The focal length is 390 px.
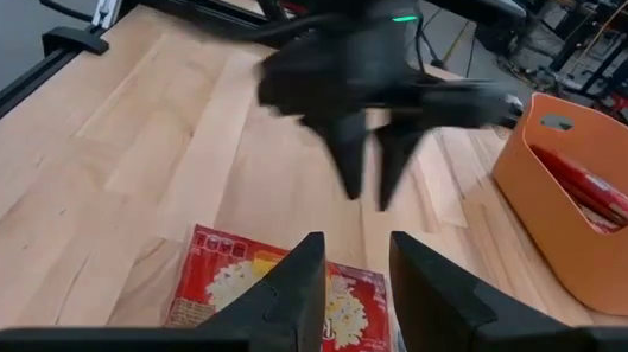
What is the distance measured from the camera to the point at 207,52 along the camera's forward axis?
0.545 meters

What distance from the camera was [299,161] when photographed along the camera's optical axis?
428mm

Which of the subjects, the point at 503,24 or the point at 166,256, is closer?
the point at 166,256

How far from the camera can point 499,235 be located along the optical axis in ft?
1.464

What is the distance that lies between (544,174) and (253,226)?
0.334m

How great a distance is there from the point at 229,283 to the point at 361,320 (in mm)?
105

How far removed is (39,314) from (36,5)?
431mm

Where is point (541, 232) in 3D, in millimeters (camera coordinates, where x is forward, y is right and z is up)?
(434, 265, -66)

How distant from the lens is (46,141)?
334mm

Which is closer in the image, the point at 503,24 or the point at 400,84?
the point at 400,84

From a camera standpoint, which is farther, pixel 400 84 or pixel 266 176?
pixel 266 176

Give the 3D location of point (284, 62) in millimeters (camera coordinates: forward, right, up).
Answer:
(275, -21, 81)

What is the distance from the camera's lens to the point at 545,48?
14.423 feet

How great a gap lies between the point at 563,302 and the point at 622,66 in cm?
460.2

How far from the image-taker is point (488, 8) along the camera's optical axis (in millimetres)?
899

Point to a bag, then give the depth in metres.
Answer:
[223,282], 0.285 metres

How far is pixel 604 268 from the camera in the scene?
365 millimetres

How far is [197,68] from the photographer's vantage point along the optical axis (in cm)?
50.7
